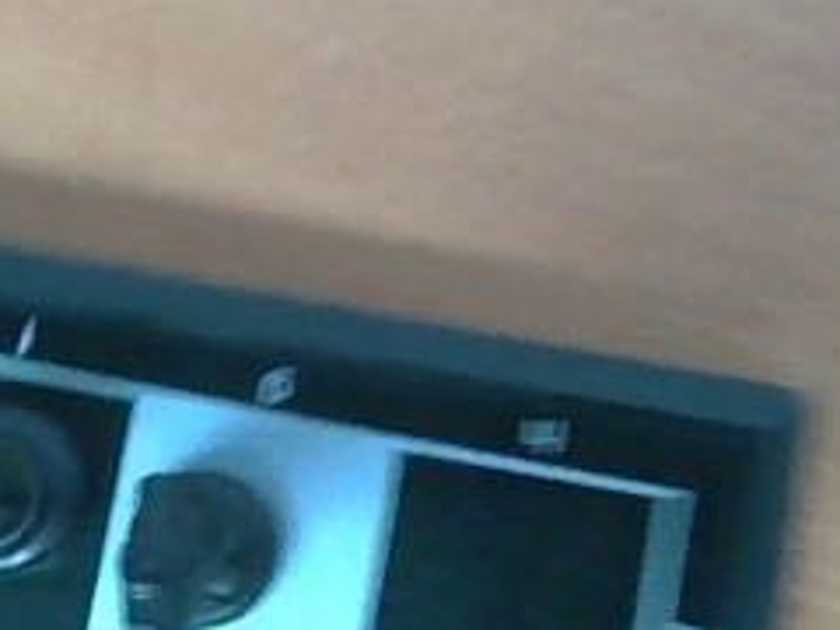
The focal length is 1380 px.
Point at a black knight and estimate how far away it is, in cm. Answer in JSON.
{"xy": [190, 554], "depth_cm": 14.4}
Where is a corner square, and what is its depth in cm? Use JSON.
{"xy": [512, 610], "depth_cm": 15.5}
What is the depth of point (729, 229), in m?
0.176
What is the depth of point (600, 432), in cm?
15.8
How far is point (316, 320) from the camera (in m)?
0.162
